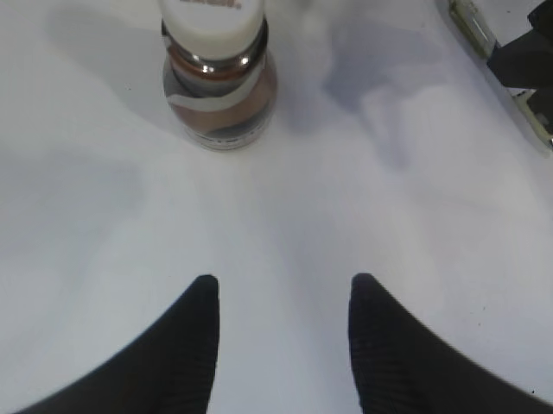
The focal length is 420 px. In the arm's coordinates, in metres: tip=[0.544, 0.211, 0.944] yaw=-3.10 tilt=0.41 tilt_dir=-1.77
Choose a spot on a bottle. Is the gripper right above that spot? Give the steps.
Bottle: pixel (219, 75)
Going straight down, the gripper lands at: (255, 246)
Offset right in the image ≈ -0.021 m
Offset up in the image ≈ 0.076 m
Image right, in the arm's axes = (cos(yaw), sin(yaw)) = (cos(-3.10), sin(-3.10)) = (-0.999, -0.042)
Image up, in the arm's axes = (-sin(yaw), cos(yaw)) = (0.042, -0.999)
Move = offset right × image right + offset up × image up = -0.021 × (-0.999, -0.042) + 0.076 × (0.042, -0.999) = (0.024, -0.075) m
Target = tip + move = (0.544, 0.211) + (0.024, -0.075) = (0.568, 0.136) m
Length of the move = √(0.024² + (-0.075)²) = 0.079 m
Lined up (within 0.02 m)? 0.079 ≥ 0.02, so no
